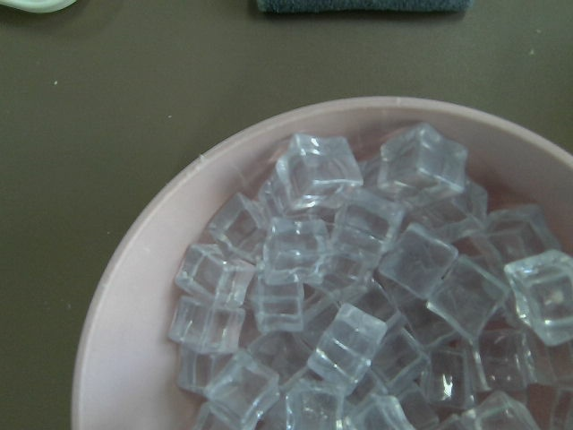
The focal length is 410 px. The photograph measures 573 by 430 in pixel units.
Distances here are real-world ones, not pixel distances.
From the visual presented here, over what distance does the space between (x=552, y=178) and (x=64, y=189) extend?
0.807 ft

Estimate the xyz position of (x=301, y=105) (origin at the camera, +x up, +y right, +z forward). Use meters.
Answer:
(0.063, 0.008, 0.240)

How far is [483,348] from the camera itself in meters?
0.162

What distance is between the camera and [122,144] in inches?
9.69

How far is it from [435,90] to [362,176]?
114 mm

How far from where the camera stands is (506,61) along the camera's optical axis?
0.234 m

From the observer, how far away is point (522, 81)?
0.233 m

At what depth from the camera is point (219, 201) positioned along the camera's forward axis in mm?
153

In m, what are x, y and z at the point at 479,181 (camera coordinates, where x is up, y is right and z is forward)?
(0.012, 0.071, 0.153)

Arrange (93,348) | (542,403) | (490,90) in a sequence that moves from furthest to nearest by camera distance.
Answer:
(490,90) → (542,403) → (93,348)

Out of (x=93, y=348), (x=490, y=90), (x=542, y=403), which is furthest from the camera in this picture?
(x=490, y=90)

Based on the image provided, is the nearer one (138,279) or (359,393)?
(138,279)

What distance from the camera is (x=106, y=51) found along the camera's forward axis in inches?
9.92

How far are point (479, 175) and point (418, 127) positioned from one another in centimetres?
3.0

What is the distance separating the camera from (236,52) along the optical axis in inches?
9.69

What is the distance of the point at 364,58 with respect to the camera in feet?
0.788

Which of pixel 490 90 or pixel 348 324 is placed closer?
pixel 348 324

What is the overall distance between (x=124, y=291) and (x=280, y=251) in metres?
0.060

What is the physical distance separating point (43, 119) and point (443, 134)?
23.2 cm

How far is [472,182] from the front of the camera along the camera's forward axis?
14.9 centimetres

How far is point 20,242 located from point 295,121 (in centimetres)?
19.9

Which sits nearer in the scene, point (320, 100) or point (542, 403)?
point (542, 403)

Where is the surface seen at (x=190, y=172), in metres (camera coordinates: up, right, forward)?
(0.014, -0.032, 0.137)
